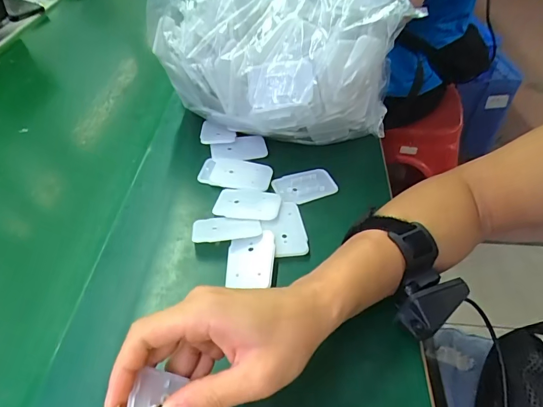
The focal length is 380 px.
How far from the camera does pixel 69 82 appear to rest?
0.821 metres

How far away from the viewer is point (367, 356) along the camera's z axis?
1.026 feet

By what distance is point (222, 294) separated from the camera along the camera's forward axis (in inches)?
9.03

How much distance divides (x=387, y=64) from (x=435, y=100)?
0.618 metres

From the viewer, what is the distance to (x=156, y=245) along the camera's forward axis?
38.0cm

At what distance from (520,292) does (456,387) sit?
99.1 centimetres

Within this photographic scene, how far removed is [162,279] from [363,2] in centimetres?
33.3

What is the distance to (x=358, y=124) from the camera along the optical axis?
46.9 centimetres

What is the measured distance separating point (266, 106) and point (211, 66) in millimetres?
71

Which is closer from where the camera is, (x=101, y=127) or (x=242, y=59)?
(x=242, y=59)

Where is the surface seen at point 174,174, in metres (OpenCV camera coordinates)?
(-0.115, -0.035, 0.447)

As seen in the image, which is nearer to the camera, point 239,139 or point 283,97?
point 283,97

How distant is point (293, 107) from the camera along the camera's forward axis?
1.300ft

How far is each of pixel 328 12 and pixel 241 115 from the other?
13.9cm

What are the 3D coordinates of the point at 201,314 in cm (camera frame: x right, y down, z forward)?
(-4.0, 6.4, 21.8)

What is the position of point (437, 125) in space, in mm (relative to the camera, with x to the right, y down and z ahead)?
(427, -203, 1018)

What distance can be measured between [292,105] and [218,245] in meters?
0.161

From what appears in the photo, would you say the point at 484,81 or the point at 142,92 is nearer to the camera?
the point at 142,92

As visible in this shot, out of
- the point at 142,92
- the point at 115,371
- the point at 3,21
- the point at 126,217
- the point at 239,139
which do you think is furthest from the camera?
the point at 3,21

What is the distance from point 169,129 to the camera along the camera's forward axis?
51.6 centimetres

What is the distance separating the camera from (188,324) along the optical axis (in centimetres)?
21.5

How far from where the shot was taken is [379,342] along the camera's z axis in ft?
1.035

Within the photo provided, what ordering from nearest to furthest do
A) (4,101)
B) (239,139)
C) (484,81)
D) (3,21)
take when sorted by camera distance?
(239,139) < (4,101) < (3,21) < (484,81)
